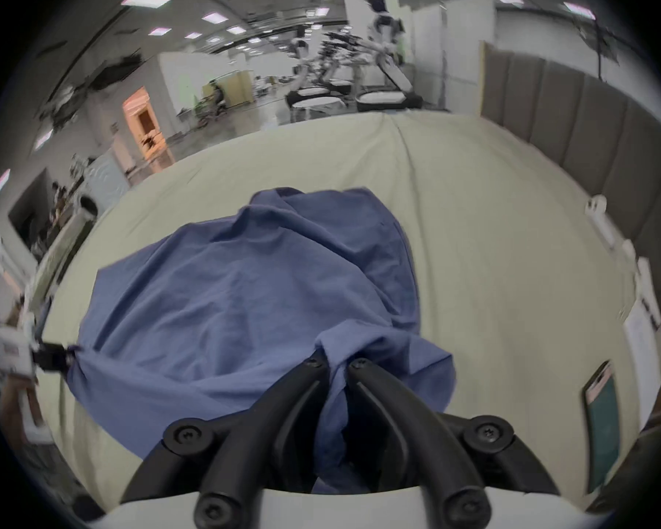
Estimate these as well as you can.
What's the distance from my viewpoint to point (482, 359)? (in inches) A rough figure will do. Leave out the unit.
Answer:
5
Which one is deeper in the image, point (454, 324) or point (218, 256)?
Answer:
point (218, 256)
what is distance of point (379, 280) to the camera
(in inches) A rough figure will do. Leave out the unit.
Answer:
8
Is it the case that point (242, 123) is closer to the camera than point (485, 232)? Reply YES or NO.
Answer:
NO.
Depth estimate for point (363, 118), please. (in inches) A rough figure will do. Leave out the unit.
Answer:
23
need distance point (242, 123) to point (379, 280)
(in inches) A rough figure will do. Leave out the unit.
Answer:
190
